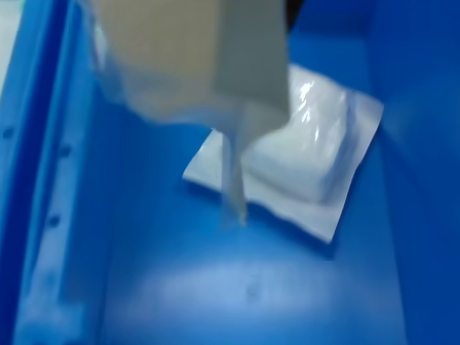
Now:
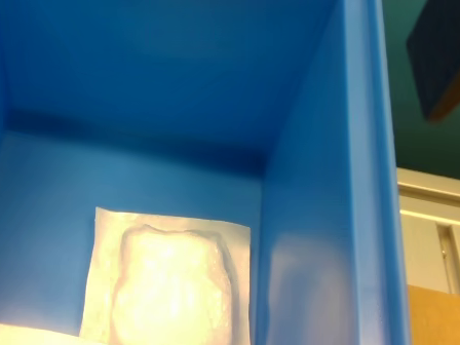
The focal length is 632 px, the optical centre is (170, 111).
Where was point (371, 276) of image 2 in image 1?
out of view
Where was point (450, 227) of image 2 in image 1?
out of view
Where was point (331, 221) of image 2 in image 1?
out of view
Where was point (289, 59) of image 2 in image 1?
out of view
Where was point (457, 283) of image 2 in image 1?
out of view
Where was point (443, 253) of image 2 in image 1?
out of view
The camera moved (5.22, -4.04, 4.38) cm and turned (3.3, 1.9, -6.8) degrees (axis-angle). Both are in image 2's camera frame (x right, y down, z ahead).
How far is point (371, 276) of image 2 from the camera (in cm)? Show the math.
Match in image 1: out of view, so can't triangulate
Depth ≈ 16.3 cm
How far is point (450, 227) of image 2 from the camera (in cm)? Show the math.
Match in image 1: out of view, so can't triangulate
Depth ≈ 36.1 cm
